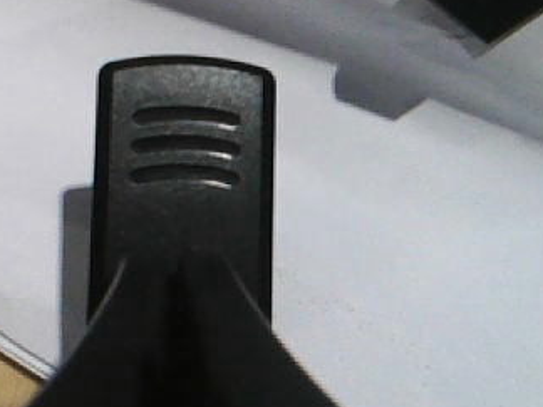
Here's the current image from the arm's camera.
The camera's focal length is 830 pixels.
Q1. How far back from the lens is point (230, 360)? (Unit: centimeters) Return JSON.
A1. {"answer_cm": 8.9}

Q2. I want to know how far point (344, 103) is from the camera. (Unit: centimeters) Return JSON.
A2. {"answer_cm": 25.3}

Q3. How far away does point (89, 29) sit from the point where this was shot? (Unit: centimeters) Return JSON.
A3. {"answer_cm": 24.4}

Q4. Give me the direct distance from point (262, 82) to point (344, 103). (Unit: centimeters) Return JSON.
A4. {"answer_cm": 11.1}

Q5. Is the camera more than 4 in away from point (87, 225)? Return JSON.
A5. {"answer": true}

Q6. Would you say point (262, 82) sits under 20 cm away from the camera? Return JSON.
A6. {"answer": true}

